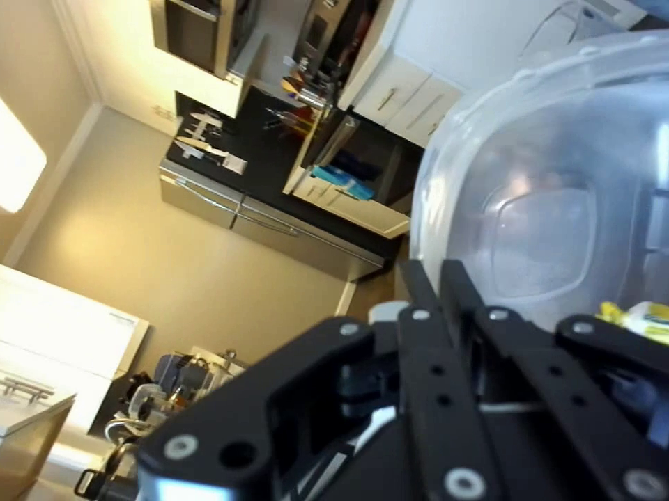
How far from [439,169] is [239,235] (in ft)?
12.032

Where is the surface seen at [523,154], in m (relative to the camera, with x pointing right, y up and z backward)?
(0.065, 0.033, -0.174)

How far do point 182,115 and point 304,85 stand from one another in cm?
83.8

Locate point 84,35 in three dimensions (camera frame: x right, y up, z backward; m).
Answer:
(-1.441, 1.242, -2.978)

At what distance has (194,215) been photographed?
143.26 inches

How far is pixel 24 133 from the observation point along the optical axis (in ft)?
9.125

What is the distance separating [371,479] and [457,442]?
1.5 centimetres

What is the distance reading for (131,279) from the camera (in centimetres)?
350.6

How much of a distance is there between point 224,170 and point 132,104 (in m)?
0.935

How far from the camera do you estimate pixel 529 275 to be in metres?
0.188

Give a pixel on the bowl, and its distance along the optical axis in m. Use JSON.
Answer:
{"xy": [543, 240], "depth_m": 0.187}

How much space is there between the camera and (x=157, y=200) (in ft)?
11.986

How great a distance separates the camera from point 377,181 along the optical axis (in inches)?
104.99

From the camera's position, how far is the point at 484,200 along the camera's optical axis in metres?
0.178

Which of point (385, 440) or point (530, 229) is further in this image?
point (530, 229)

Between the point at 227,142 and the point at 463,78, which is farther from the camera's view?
the point at 227,142

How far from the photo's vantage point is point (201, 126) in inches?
124.30

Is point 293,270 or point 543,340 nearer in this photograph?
point 543,340
